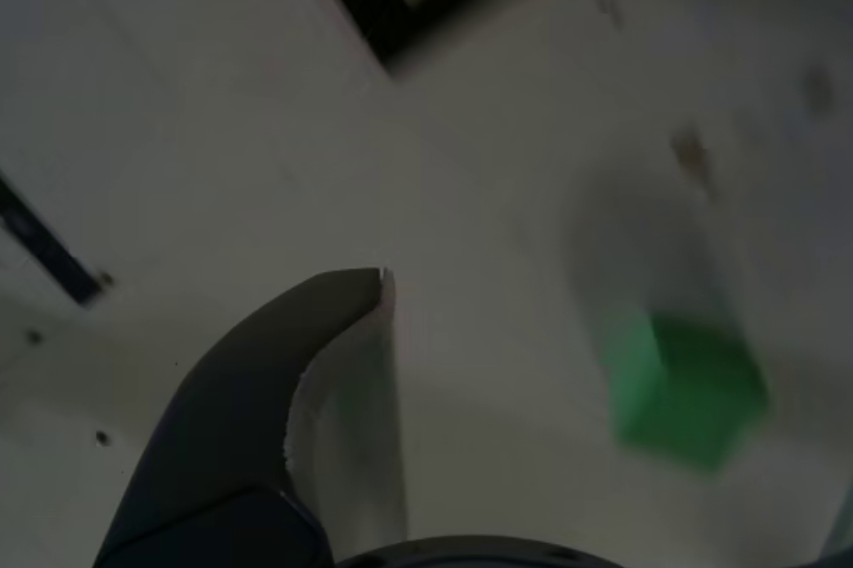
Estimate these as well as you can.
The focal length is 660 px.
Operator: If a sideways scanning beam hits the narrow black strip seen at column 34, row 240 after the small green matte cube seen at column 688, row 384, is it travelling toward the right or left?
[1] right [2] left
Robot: [2] left
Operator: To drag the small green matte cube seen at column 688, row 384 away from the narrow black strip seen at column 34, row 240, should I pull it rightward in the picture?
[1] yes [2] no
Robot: [1] yes
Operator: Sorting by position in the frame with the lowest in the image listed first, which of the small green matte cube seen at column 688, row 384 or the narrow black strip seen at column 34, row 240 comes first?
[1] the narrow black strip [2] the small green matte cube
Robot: [2] the small green matte cube
